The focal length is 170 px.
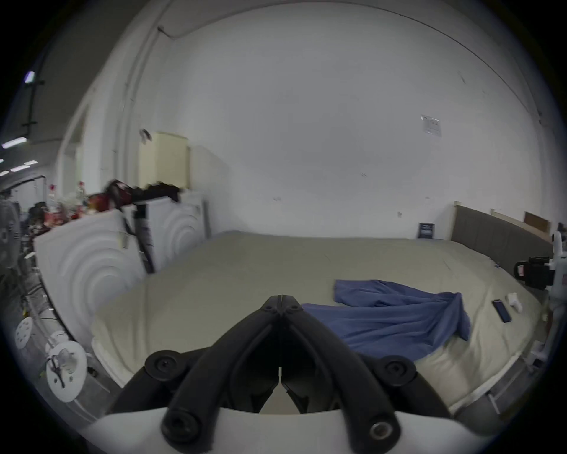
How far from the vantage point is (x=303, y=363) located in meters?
0.069

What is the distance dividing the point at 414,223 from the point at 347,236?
61.1 cm

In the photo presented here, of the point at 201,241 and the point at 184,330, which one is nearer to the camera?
the point at 184,330

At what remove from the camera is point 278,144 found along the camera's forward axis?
114.6 centimetres

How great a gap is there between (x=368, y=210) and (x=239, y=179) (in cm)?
102.4

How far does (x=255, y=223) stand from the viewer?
1323mm

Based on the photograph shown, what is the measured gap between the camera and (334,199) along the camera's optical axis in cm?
118.0

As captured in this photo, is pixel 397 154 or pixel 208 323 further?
pixel 397 154

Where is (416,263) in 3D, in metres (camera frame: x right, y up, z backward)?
(0.712, -0.191, -0.708)

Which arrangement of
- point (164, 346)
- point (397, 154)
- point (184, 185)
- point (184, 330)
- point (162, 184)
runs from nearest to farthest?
point (164, 346), point (184, 330), point (162, 184), point (397, 154), point (184, 185)

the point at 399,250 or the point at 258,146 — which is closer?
the point at 399,250

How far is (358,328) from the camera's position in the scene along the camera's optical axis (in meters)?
0.380

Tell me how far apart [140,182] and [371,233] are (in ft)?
5.956

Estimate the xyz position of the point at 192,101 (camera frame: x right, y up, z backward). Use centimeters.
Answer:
(-86.9, 119.4, -113.0)

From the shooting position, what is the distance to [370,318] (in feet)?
1.344

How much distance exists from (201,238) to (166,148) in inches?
29.65

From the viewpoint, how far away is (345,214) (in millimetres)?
1191

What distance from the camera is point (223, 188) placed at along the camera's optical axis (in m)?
1.297

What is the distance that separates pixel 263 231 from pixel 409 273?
3.423 feet

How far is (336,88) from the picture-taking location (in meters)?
0.954

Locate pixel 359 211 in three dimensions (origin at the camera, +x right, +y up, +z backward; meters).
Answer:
(0.564, 0.119, -1.169)

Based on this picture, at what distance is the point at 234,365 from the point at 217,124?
1.548 meters

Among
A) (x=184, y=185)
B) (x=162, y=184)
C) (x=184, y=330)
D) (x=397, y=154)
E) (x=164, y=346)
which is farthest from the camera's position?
(x=184, y=185)
